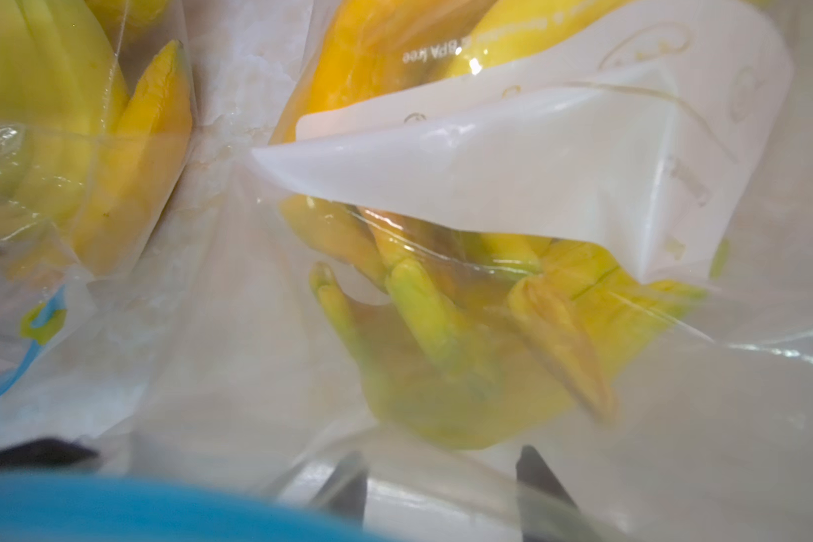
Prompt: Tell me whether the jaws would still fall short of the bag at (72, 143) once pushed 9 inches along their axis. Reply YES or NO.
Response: NO

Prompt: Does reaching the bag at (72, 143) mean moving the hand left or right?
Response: left

